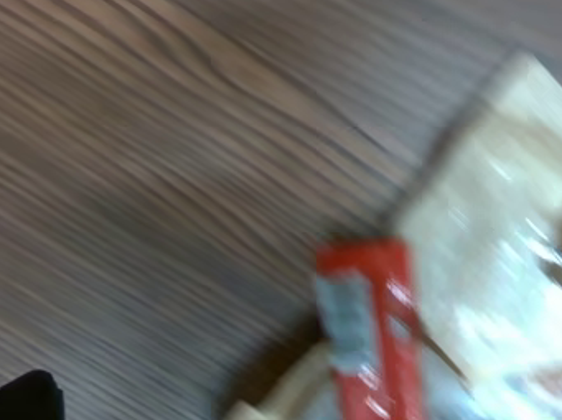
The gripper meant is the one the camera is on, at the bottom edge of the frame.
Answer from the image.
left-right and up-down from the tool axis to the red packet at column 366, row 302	Right 1.7 cm, down 3.6 cm.
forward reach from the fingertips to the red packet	8.1 cm.
